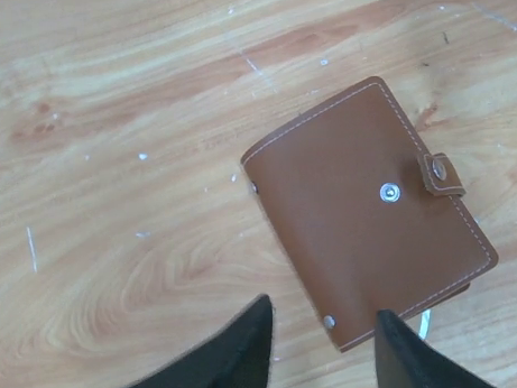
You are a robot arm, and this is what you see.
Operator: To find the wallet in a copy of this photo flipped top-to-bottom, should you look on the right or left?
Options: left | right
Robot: right
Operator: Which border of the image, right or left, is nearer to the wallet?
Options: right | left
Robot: right
